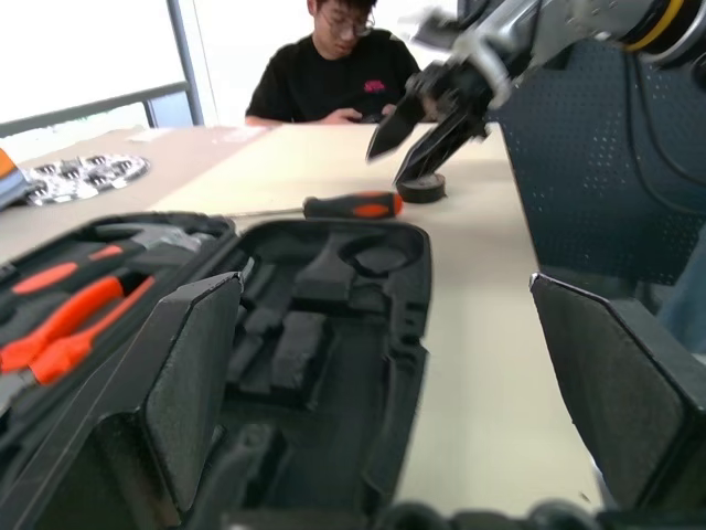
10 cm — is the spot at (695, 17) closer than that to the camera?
No
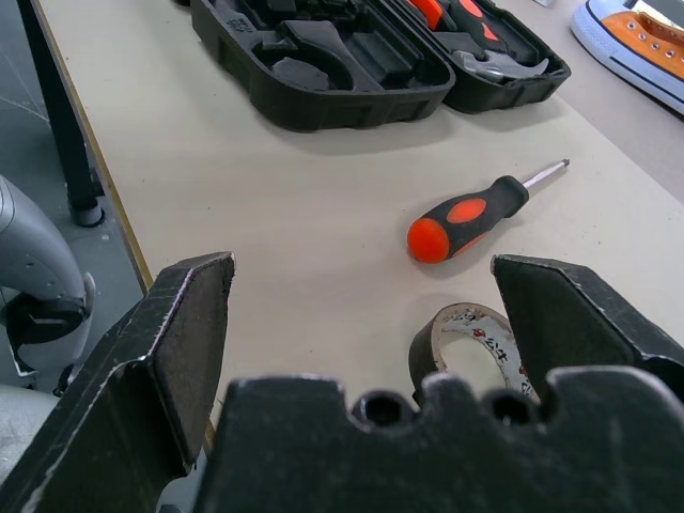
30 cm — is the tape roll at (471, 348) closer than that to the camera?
Yes
